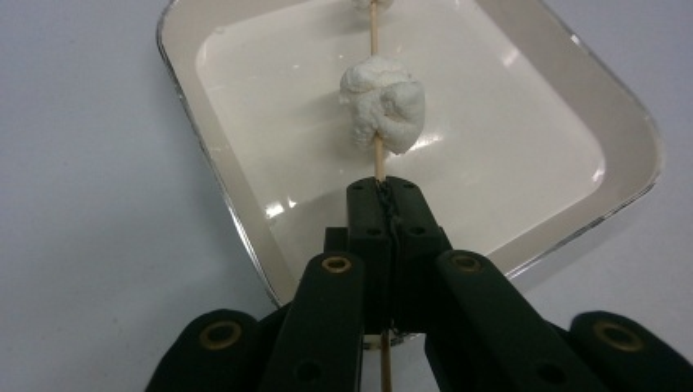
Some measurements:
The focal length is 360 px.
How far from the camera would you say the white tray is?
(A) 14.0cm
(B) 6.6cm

(A) 14.0cm

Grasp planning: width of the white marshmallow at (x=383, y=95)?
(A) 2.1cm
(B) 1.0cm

(A) 2.1cm

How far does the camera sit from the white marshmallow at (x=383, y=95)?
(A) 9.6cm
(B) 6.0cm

(A) 9.6cm

